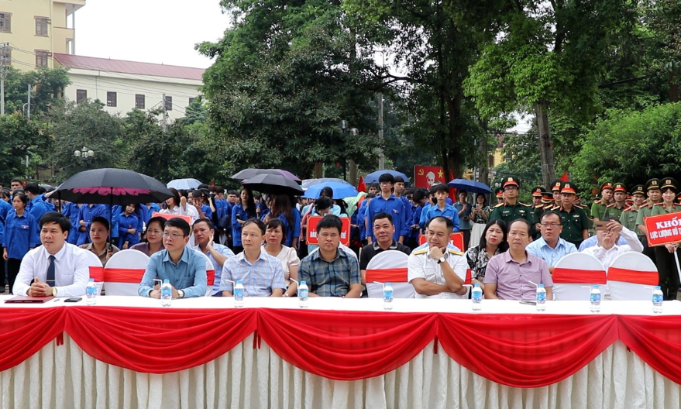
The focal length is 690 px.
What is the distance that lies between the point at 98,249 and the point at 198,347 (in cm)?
306

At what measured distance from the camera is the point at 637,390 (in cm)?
436

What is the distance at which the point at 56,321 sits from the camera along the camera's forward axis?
4.50 meters

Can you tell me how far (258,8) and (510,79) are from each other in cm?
1139

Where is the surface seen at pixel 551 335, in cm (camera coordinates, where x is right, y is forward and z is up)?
(136, 444, -85)

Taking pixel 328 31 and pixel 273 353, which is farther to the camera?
pixel 328 31

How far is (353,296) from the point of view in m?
5.76

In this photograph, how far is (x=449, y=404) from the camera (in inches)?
175

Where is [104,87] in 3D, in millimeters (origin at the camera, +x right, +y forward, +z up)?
(-23469, 68724, 11698)

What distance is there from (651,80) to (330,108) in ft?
42.9

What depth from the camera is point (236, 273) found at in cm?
581

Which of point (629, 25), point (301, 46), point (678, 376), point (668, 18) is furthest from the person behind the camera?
point (301, 46)

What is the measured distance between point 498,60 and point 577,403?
1360 centimetres

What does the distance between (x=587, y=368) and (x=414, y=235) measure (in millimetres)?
6475

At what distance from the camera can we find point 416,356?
4.43 metres

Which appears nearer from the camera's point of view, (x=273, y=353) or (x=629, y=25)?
(x=273, y=353)

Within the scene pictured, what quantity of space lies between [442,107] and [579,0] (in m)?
6.99

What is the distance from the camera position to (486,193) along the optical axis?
13.9 m

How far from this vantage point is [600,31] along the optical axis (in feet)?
51.7

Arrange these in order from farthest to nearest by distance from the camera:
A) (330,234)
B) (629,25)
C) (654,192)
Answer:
1. (629,25)
2. (654,192)
3. (330,234)

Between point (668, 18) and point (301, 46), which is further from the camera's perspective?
point (301, 46)

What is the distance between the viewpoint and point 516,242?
5618 mm

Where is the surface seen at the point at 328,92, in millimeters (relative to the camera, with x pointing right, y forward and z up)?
(-363, 21480, 3496)
